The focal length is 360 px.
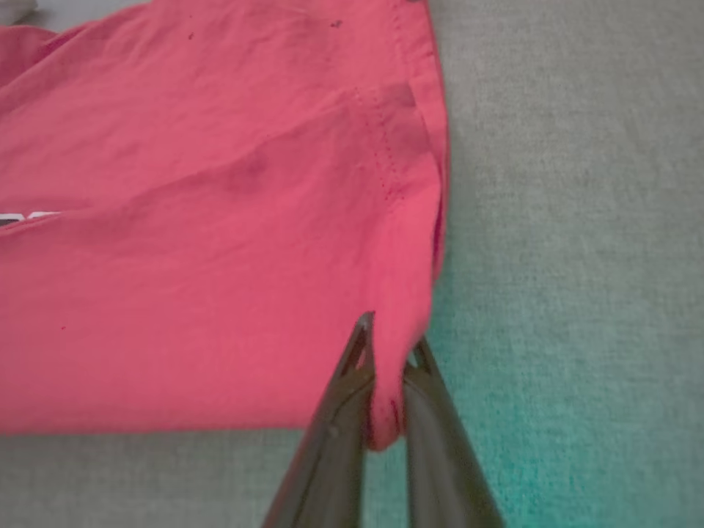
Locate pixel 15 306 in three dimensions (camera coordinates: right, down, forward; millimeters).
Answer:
(-136, 17, 152)

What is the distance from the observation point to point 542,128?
5.37 inches

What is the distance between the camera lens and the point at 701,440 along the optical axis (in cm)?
9.1

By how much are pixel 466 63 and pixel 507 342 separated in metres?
0.12

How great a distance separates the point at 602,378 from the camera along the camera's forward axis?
10.2 centimetres

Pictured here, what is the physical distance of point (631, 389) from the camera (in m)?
0.10

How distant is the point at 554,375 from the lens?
10.5 centimetres

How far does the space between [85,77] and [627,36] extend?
258 millimetres

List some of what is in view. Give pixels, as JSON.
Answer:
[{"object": "hem", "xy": [388, 381]}]

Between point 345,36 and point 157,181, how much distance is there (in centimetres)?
10.4

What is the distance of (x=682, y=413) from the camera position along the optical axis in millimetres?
94

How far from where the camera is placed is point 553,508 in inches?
3.74

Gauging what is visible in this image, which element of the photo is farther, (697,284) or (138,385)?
(138,385)

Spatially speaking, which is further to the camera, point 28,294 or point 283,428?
point 28,294

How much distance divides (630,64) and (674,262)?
0.09 m

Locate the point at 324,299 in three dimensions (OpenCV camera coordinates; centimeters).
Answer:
(-0.9, 1.3, 12.6)

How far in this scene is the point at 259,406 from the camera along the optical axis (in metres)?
0.12

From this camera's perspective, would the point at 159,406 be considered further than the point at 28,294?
No
